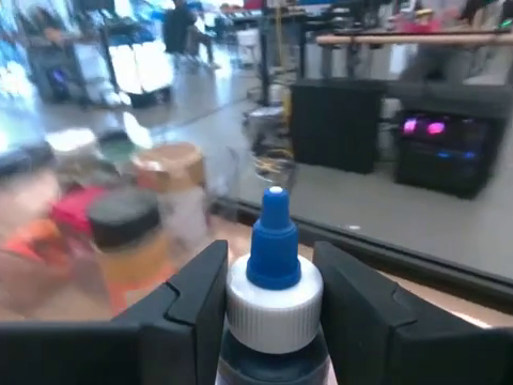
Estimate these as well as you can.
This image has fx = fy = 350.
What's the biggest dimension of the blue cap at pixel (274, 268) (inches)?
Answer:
1.0in or so.
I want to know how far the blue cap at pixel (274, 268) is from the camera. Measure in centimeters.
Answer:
That's 8.6cm.
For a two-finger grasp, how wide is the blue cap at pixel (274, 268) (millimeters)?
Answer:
Approximately 11mm.
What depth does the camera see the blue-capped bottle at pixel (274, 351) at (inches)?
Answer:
Roughly 3.4in from the viewpoint.
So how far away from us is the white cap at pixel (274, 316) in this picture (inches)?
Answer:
Its depth is about 3.3in.
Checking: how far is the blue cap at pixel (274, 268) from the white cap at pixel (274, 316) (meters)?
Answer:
It's about 0.011m.
